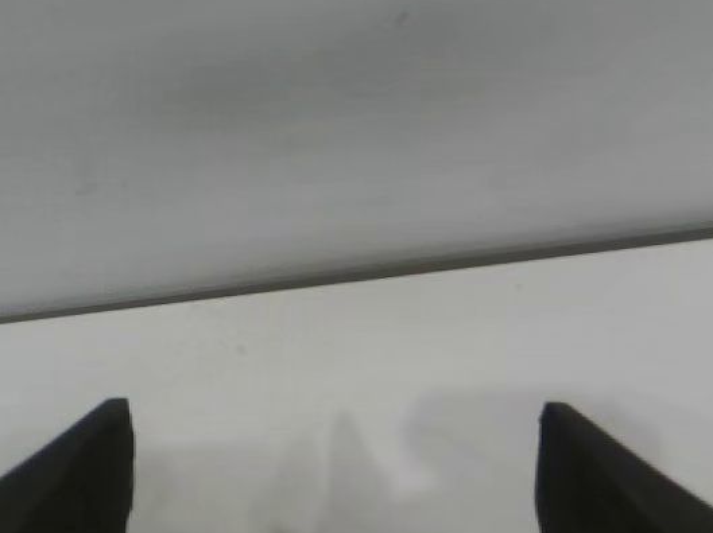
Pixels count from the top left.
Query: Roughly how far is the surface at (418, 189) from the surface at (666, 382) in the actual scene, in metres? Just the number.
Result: 0.147
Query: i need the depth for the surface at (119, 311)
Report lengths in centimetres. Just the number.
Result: 39.4
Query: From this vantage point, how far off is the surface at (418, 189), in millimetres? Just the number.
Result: 358
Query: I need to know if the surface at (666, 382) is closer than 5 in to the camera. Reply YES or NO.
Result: NO.
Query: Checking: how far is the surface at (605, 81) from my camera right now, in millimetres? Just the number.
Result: 299
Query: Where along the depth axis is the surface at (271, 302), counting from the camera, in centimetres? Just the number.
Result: 35.6
